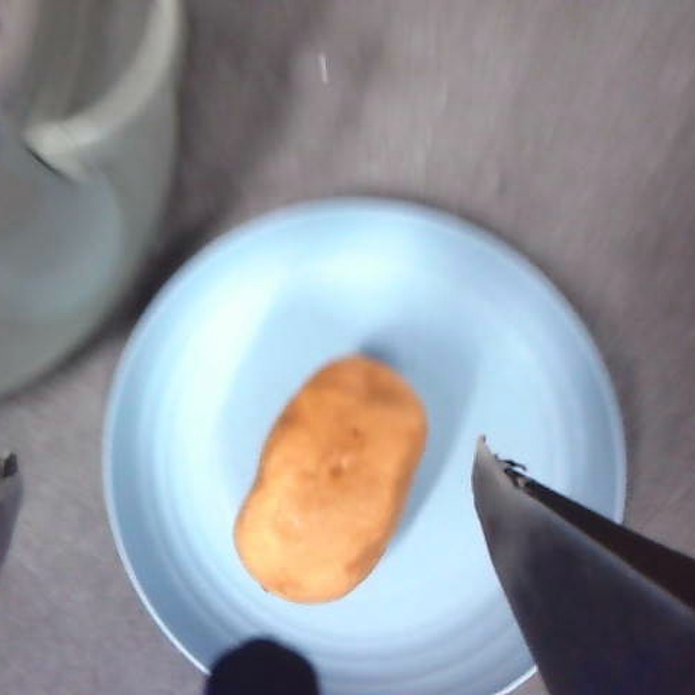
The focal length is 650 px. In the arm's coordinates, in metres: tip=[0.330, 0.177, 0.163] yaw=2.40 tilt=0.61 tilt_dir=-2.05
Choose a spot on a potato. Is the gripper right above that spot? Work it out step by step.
Potato: at (335, 479)
Going straight down, the gripper lands at: (300, 479)
Offset right in the picture ≈ 0.013 m
Offset up in the picture ≈ -0.001 m
Picture right, in the arm's axes = (cos(yaw), sin(yaw)) = (cos(2.40), sin(2.40)) = (-0.737, 0.675)
Picture up, in the arm's axes = (-sin(yaw), cos(yaw)) = (-0.675, -0.737)
Move = offset right × picture right + offset up × picture up = 0.013 × (-0.737, 0.675) + (-0.001) × (-0.675, -0.737) = (-0.009, 0.010) m
New position = tip + move = (0.330, 0.177) + (-0.009, 0.010) = (0.321, 0.187) m
Length of the move = √((-0.009)² + 0.010²) = 0.013 m
Lined up (within 0.02 m)? 0.013 < 0.02, so yes
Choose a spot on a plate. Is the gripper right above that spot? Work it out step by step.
Plate: at (213, 364)
Going straight down, the gripper lands at: (300, 479)
Offset right in the picture ≈ -0.043 m
Offset up in the picture ≈ 0.050 m
Picture right, in the arm's axes = (cos(yaw), sin(yaw)) = (cos(2.40), sin(2.40)) = (-0.737, 0.675)
Picture up, in the arm's axes = (-sin(yaw), cos(yaw)) = (-0.675, -0.737)
Move = offset right × picture right + offset up × picture up = -0.043 × (-0.737, 0.675) + 0.050 × (-0.675, -0.737) = (-0.002, -0.066) m
New position = tip + move = (0.330, 0.177) + (-0.002, -0.066) = (0.328, 0.111) m
Length of the move = √((-0.002)² + (-0.066)²) = 0.066 m
Lined up (within 0.02 m)? 0.066 ≥ 0.02, so no
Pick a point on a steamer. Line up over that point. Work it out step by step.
Steamer: at (68, 217)
Going straight down, the gripper lands at: (300, 479)
Offset right in the picture ≈ -0.075 m
Offset up in the picture ≈ 0.087 m
Picture right, in the arm's axes = (cos(yaw), sin(yaw)) = (cos(2.40), sin(2.40)) = (-0.737, 0.675)
Picture up, in the arm's axes = (-sin(yaw), cos(yaw)) = (-0.675, -0.737)
Move = offset right × picture right + offset up × picture up = -0.075 × (-0.737, 0.675) + 0.087 × (-0.675, -0.737) = (-0.003, -0.115) m
New position = tip + move = (0.330, 0.177) + (-0.003, -0.115) = (0.327, 0.062) m
Length of the move = √((-0.003)² + (-0.115)²) = 0.115 m
Lined up already (within 0.02 m)? 0.115 ≥ 0.02, so no
